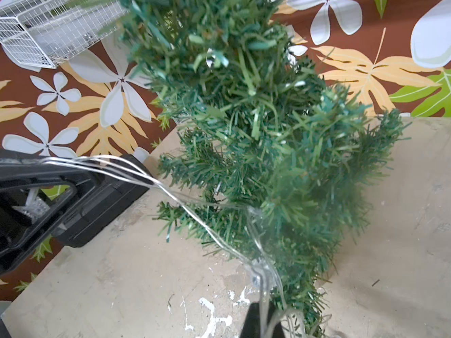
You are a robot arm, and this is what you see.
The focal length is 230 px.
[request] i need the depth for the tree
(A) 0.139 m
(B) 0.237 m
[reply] A
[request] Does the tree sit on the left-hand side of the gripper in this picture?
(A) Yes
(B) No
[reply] B
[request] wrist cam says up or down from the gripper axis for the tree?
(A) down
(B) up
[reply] B
